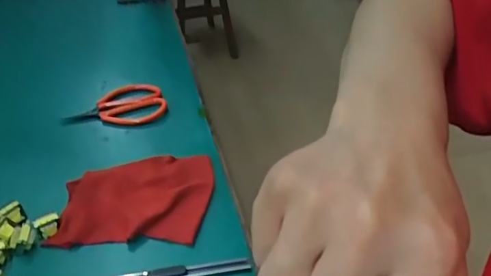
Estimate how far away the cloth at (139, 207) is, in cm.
41.5
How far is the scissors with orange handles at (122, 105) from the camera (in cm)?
53.0
